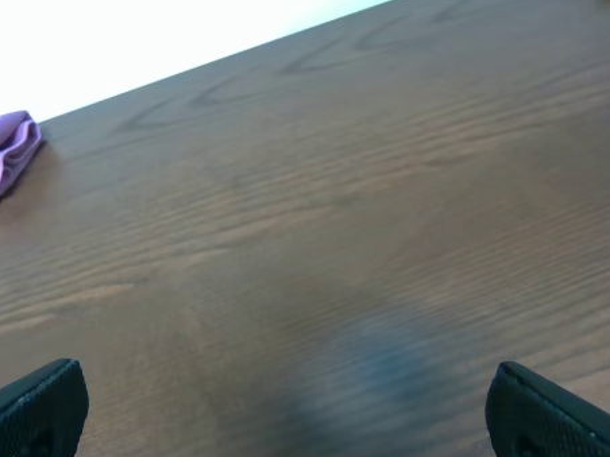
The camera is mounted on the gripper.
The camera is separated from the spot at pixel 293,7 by 57.8 centimetres.
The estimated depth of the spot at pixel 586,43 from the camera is 43.4 centimetres.
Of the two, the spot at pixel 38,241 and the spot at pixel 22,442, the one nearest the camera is the spot at pixel 22,442.
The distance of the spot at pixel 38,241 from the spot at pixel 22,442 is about 35.4 centimetres.
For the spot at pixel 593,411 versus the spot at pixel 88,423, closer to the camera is the spot at pixel 593,411.
